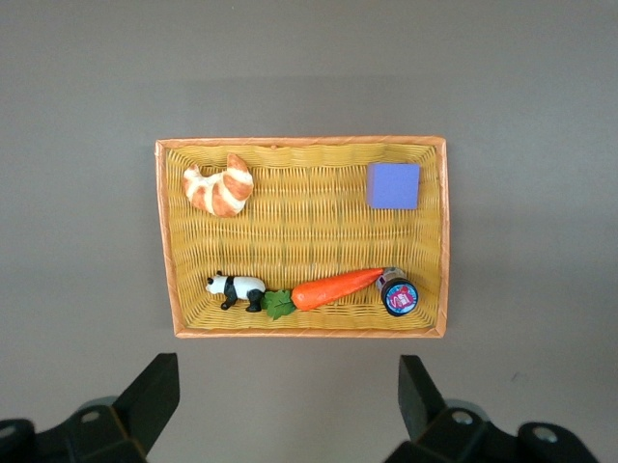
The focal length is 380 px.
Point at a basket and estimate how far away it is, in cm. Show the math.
Pixel: (305, 227)
Edge pixels: (162, 236), (448, 236)
Size in pixels = 448 - 162 = 286 px
Real size ≈ 39.7 cm
Depth = focal length · real size / size in pixels = 380 · 39.7 / 286 = 52.7 cm
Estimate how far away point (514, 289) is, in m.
0.589
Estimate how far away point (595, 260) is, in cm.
58.0
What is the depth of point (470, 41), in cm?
53.9
